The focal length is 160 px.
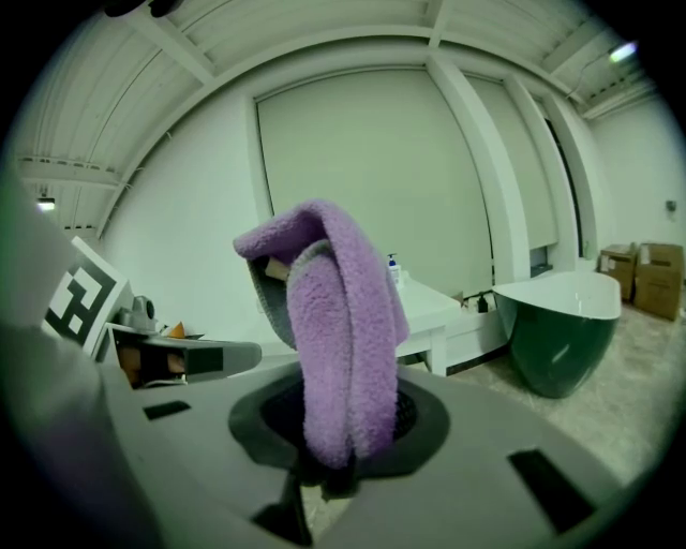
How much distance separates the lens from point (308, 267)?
0.078 meters

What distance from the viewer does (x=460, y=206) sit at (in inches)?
37.35

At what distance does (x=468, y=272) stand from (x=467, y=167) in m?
0.789

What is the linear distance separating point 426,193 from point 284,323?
118.9 centimetres

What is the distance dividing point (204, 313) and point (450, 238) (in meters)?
1.871

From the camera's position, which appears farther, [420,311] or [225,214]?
[225,214]

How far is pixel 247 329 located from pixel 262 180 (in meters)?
0.960

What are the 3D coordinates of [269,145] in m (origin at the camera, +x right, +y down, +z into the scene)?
(-0.553, -0.967, 0.938)

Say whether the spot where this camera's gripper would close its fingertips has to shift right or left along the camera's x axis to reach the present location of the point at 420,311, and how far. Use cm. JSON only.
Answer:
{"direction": "right", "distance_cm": 21.1}

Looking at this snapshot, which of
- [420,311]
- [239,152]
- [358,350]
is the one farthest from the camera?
[239,152]

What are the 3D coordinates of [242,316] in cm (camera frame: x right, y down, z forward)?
(-67.0, 26.8, 94.7)

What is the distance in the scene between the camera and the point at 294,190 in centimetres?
99.0

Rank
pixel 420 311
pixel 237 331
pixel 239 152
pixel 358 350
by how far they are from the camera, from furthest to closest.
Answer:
1. pixel 239 152
2. pixel 237 331
3. pixel 420 311
4. pixel 358 350

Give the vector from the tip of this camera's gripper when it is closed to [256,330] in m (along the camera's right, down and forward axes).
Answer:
(-0.323, 0.153, 0.442)

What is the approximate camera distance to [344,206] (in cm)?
99.6

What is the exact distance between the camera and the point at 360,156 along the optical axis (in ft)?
3.054

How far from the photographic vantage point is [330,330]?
0.224ft

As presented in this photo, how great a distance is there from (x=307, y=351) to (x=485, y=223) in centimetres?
144.9

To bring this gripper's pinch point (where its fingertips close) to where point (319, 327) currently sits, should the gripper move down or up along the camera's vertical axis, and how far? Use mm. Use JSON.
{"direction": "up", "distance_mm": 30}

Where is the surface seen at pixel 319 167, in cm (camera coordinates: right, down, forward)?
(-16.4, -72.5, 95.7)

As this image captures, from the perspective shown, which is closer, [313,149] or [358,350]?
[358,350]

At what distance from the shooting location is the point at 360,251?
6.8 cm

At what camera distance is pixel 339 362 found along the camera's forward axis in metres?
0.064

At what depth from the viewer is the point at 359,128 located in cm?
89.1

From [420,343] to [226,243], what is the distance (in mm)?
1136

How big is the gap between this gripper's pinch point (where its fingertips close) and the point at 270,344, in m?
0.402

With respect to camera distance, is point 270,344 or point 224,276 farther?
point 224,276
